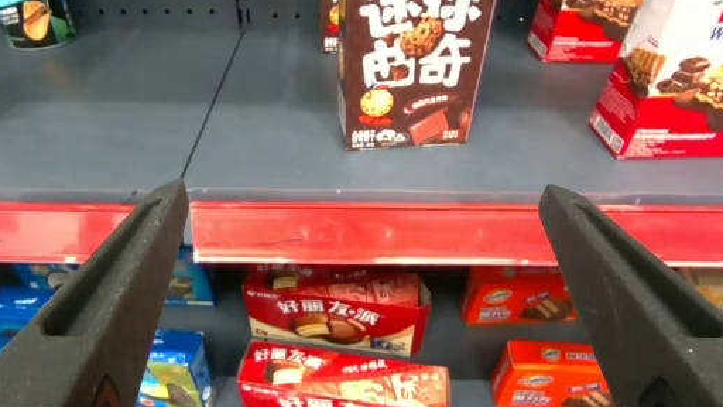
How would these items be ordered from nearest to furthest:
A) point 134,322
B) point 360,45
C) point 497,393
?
point 134,322 < point 360,45 < point 497,393

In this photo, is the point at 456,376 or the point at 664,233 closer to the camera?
the point at 664,233

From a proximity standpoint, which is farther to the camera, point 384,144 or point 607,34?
point 607,34

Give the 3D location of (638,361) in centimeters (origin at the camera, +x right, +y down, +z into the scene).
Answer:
(5.0, 2.9, 8.5)

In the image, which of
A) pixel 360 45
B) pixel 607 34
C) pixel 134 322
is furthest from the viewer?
pixel 607 34

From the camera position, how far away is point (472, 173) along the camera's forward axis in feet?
1.002

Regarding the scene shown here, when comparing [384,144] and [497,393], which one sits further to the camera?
[497,393]

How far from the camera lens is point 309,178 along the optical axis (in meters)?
0.297

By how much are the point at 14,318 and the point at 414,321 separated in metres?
0.506

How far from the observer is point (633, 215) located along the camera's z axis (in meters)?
0.291

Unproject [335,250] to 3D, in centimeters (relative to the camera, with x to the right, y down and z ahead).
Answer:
(-1.7, 3.0, 28.6)

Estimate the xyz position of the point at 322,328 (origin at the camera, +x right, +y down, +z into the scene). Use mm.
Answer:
(-53, 171, 619)

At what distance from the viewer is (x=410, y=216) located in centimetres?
28.3

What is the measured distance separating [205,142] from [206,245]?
86 mm

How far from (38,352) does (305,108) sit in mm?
319

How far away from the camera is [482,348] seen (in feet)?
2.135

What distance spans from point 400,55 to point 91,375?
0.839ft

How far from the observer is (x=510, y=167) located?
313 millimetres

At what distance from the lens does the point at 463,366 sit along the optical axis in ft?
2.069

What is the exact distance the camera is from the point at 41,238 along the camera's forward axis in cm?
28.5

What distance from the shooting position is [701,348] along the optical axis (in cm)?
7.5

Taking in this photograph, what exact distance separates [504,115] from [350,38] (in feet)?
0.500

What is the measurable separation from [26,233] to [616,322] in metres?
0.331
